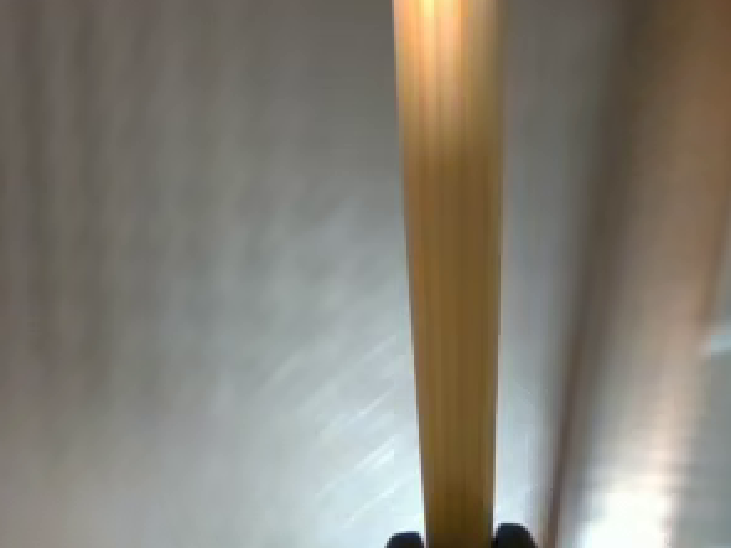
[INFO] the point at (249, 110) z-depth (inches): 9.3
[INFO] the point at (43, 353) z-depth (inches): 10.7
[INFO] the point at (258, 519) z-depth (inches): 10.5
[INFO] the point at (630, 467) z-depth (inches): 9.0
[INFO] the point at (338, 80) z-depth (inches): 8.9
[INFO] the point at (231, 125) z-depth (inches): 9.4
